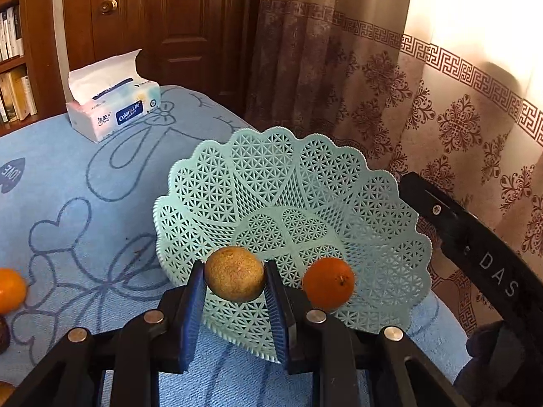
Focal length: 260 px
If a laser pointer's dot moved from the tissue pack to the small brown fruit at (x=233, y=272) on a screen displaying this picture, would it travel left or right? Format: JSON Answer: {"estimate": "right"}
Of the tissue pack and the small brown fruit at (x=233, y=272), is the small brown fruit at (x=233, y=272) the one that isn't nearer the camera? Format: JSON Answer: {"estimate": "no"}
Would the small brown fruit at (x=233, y=272) need a longer hook than the tissue pack to pull it in to the camera? Format: JSON Answer: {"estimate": "no"}
If you're looking at the small brown fruit at (x=233, y=272) in the image and want to look at the tissue pack next, which way do you shift your gaze, left or right? Format: JSON Answer: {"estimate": "left"}
